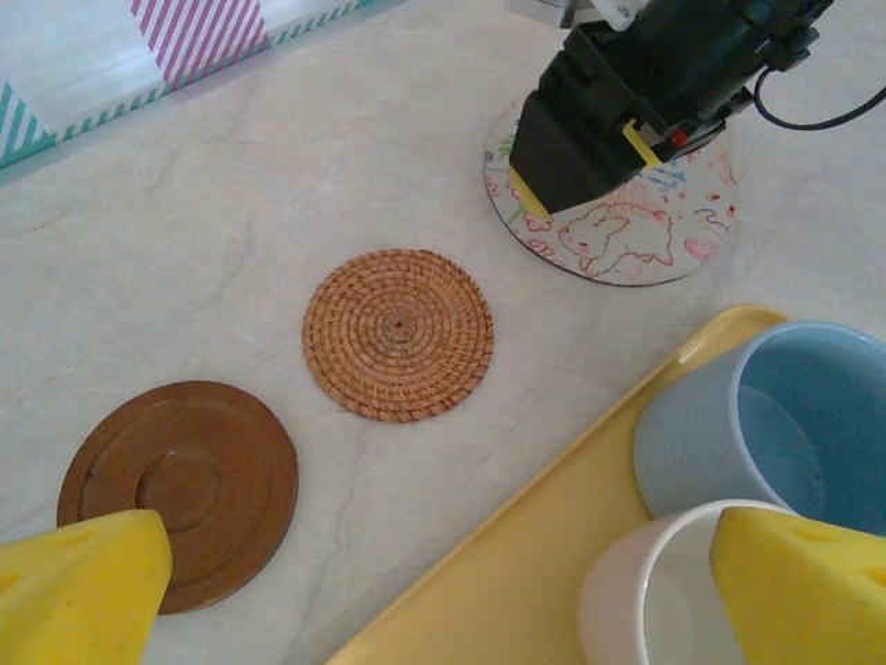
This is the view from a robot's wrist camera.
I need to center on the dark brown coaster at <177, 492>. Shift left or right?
Left

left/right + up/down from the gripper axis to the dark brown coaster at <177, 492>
Left by 12.5 cm and down by 11.0 cm

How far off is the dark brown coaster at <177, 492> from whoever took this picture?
26.0 cm

